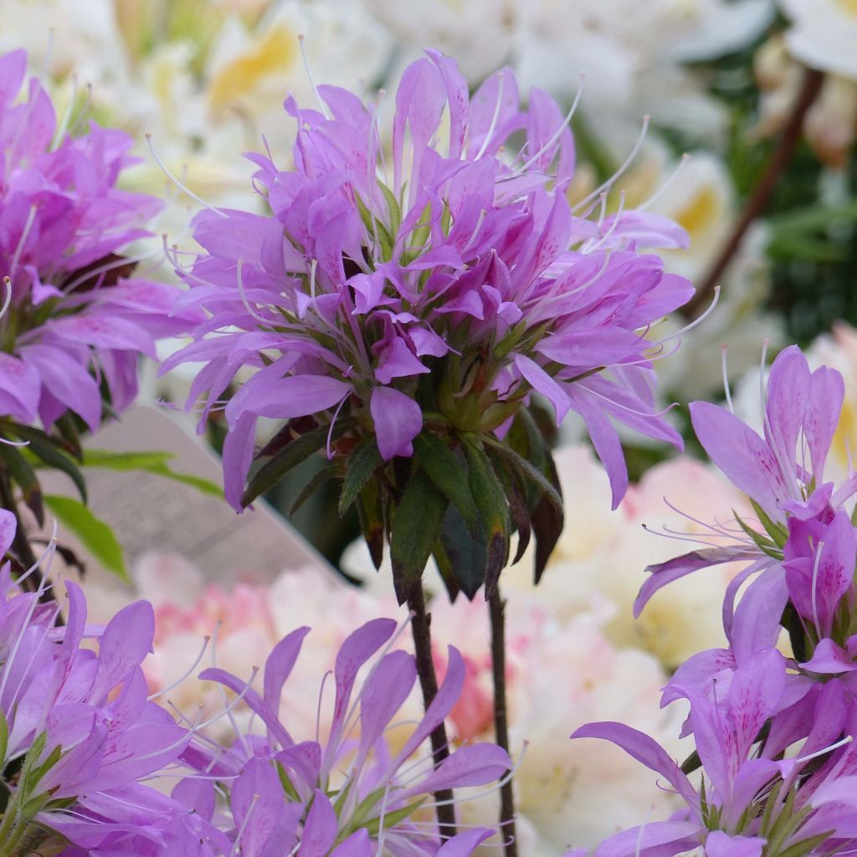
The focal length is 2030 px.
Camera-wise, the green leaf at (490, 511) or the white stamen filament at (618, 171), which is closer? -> the green leaf
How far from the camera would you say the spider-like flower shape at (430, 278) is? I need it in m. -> 0.410 metres
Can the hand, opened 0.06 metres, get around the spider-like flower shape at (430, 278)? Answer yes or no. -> no
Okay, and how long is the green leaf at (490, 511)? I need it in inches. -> 1.2 inches
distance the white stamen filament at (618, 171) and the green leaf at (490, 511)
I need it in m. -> 0.109 metres
